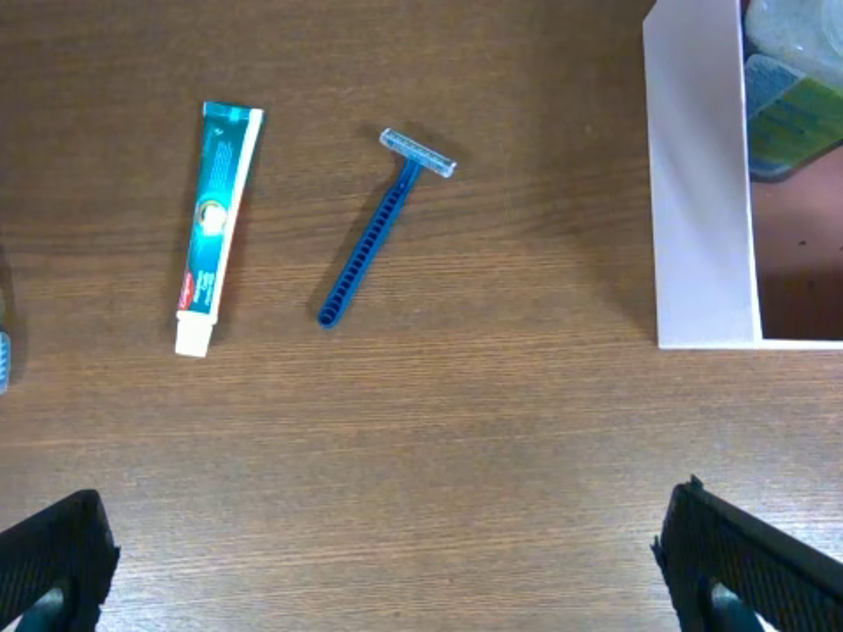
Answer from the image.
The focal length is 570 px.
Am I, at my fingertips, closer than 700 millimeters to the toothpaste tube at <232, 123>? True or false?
true
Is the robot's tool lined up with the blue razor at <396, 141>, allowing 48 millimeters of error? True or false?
true
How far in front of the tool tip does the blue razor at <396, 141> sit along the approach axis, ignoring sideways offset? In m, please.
0.256
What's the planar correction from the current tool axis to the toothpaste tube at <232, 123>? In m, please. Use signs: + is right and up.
-0.090, 0.028
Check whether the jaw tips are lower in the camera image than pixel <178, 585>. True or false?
false
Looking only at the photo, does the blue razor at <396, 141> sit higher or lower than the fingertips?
higher
